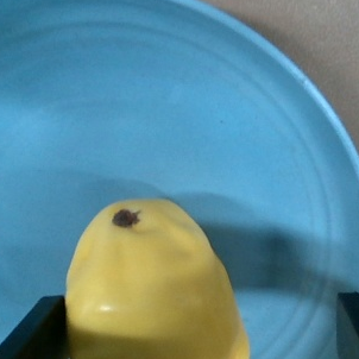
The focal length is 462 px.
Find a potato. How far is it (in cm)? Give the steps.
Pixel: (155, 318)
Opposite edges: (67, 315), (239, 315)
Span in the image = 239 - 67 = 172 px
True span ≈ 5.3 cm
Distance from the camera = focal length * true span / span in the image = 462 * 5.3 / 172 = 14.2 cm
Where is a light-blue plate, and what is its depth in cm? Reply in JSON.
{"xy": [90, 99], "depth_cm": 16.7}
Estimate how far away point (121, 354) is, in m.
0.130
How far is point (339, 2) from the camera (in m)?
0.160
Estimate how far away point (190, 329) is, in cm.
13.3
